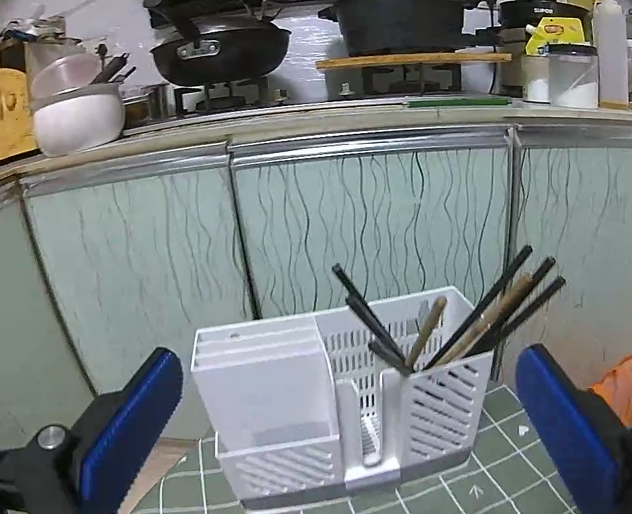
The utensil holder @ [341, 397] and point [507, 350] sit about 557 millimetres from each other.
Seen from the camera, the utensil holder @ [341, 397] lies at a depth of 301 millimetres.
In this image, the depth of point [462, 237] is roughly 645 millimetres.
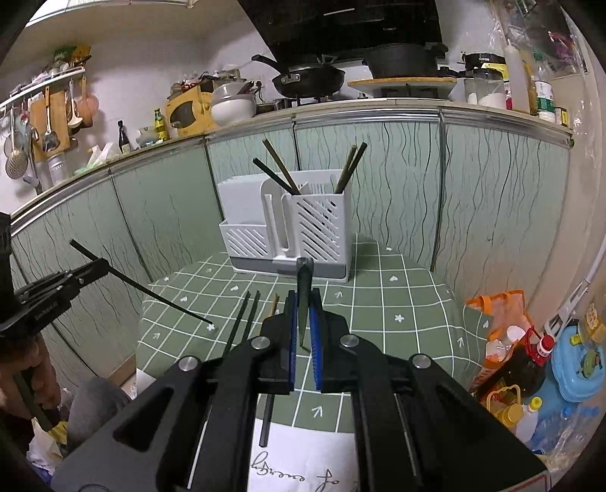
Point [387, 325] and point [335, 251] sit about 147 millimetres from each other.
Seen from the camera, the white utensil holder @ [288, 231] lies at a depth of 395 millimetres.
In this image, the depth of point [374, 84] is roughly 661 millimetres.
